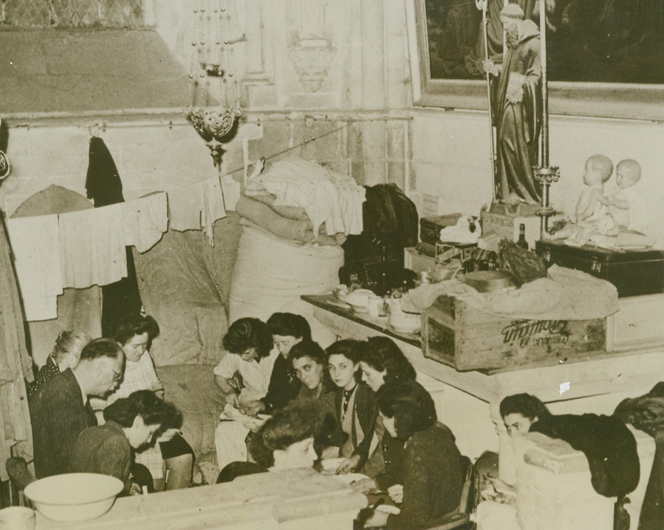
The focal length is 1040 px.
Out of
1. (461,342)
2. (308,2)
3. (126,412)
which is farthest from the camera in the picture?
(308,2)

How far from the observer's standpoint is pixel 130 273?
22.2 ft

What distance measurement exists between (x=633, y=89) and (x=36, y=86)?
3.85 meters

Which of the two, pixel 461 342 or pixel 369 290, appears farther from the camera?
pixel 369 290

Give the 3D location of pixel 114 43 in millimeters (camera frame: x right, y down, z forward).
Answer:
(-1472, -1503, 7109)

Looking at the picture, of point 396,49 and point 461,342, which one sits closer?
point 461,342

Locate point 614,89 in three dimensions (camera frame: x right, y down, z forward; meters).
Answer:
(1.40, -0.87, 5.14)

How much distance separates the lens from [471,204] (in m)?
6.72

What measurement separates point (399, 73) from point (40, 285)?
294 cm

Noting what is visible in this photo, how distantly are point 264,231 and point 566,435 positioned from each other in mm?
3134

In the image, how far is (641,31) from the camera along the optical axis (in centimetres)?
486

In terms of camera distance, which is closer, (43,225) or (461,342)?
(461,342)

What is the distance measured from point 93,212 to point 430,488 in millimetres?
2997

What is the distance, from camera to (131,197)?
7.11 metres

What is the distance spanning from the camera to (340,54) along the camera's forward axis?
749cm

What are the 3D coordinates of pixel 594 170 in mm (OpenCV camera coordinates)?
(1323, -476, 5224)

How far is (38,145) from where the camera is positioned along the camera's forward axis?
270 inches

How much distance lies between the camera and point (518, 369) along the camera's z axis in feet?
16.4

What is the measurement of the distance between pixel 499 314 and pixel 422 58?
8.60ft

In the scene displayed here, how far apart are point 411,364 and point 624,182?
1.43m

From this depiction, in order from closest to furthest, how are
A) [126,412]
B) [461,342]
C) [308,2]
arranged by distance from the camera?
[461,342] < [126,412] < [308,2]

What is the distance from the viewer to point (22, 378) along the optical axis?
5559 millimetres

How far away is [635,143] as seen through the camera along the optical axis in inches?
200
